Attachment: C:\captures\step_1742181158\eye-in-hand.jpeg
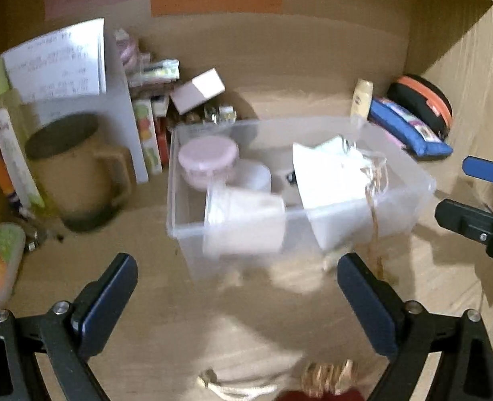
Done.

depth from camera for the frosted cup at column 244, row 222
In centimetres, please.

16.7 cm

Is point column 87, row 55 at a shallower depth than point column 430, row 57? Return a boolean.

true

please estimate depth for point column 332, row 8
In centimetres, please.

31.5 cm

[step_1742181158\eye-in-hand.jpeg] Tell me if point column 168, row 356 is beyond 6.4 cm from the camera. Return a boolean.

true

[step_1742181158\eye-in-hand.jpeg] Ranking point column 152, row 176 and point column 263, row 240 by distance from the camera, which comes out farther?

point column 152, row 176

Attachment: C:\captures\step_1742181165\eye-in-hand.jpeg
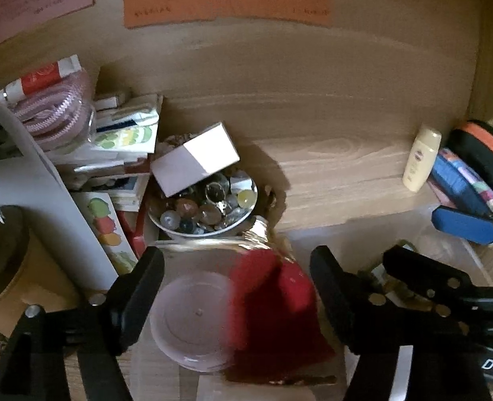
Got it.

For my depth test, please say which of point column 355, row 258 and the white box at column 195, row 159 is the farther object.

point column 355, row 258

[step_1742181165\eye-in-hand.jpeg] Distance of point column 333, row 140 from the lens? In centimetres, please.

29.0 cm

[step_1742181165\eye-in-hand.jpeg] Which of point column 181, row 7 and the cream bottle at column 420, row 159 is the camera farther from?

the cream bottle at column 420, row 159

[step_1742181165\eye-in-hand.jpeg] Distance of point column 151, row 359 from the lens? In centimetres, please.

15.7 cm

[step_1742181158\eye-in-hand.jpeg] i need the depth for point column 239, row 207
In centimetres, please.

19.2 cm

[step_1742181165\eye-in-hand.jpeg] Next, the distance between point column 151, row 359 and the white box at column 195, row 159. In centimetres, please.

17.0 cm

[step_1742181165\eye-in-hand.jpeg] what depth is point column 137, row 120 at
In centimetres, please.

16.9 cm

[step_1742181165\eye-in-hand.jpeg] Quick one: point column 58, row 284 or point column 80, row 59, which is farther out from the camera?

point column 80, row 59

